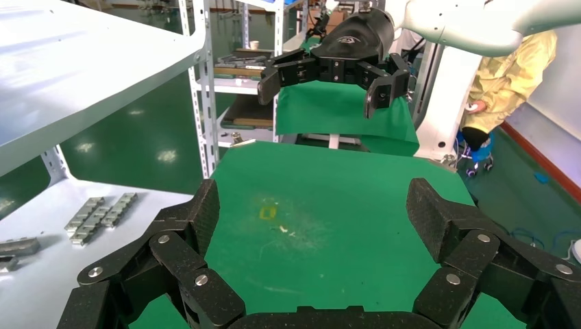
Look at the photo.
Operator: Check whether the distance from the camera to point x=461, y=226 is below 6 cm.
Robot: nope
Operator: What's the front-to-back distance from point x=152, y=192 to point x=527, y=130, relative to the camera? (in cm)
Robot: 185.9 cm
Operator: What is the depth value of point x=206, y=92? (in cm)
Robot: 69.1 cm
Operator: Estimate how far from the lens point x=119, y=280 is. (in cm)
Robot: 9.3 cm
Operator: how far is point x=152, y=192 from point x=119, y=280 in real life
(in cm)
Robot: 71.3 cm
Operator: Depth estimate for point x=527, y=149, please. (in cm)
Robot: 256.7 cm
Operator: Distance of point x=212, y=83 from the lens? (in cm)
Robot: 70.8 cm
